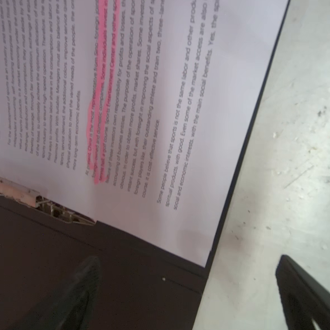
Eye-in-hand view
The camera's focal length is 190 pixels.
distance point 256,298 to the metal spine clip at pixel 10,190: 24 cm.
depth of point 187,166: 13 cm.
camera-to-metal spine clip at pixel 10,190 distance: 20 cm.
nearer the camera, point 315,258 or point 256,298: Point 315,258.
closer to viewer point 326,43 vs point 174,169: Point 326,43.
